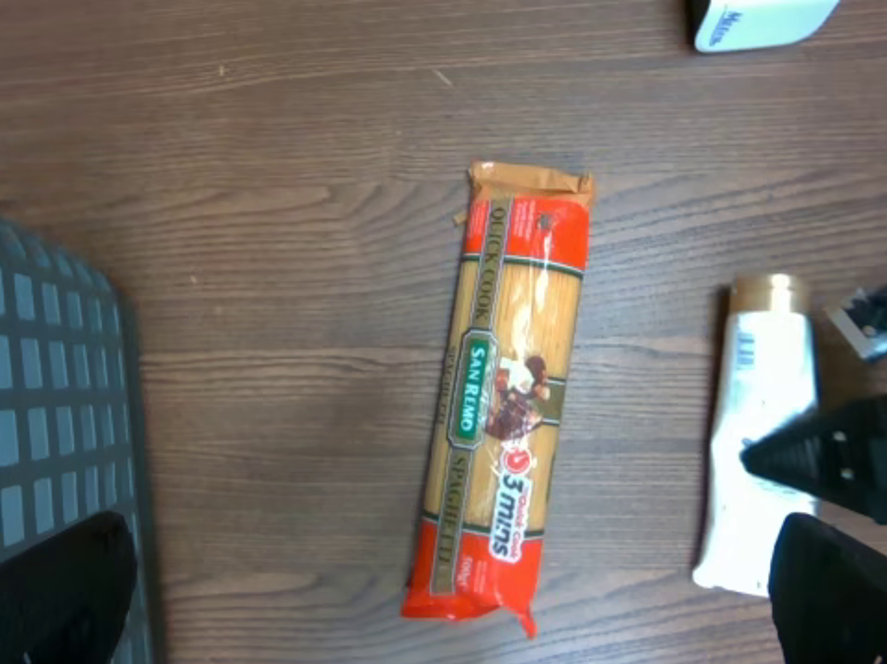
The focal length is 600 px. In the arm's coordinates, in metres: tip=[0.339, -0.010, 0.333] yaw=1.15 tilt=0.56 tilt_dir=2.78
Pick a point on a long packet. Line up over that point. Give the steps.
Long packet: at (497, 431)
Spot straight below the gripper: (455, 431)
Gap right in the picture ≈ 0.027 m
Gap up in the picture ≈ 0.000 m
Picture right, in the arm's axes = (cos(yaw), sin(yaw)) = (cos(1.15), sin(1.15)) = (0.408, 0.913)
Picture up, in the arm's axes = (-sin(yaw), cos(yaw)) = (-0.913, 0.408)
Move = gap right · picture right + gap up · picture up = 0.027 · (0.408, 0.913) + 0.000 · (-0.913, 0.408) = (0.011, 0.025) m
New position = tip + move = (0.339, -0.010) + (0.011, 0.025) = (0.350, 0.015) m
Length of the move = √(0.011² + 0.025²) = 0.027 m
Lined up before moving (within 0.02 m)? 0.027 ≥ 0.02, so no
